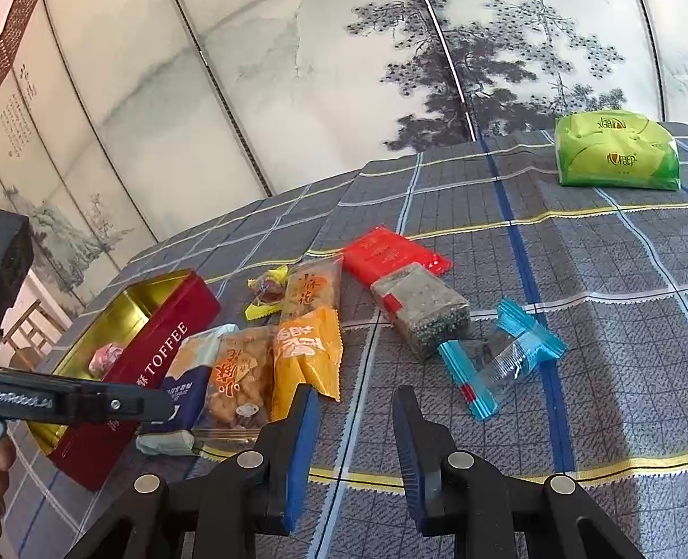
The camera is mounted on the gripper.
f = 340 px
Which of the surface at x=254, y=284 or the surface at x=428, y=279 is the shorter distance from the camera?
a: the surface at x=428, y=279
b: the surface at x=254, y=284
a

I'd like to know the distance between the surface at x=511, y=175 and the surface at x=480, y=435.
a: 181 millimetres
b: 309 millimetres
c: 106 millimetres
b

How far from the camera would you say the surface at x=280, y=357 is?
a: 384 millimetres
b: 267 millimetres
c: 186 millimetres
c

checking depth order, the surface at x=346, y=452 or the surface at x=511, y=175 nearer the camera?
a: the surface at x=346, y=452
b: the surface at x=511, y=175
a

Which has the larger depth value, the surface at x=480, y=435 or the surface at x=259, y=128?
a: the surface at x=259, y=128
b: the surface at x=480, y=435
a

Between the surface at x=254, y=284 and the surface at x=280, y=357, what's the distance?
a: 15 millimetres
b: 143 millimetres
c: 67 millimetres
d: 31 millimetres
b

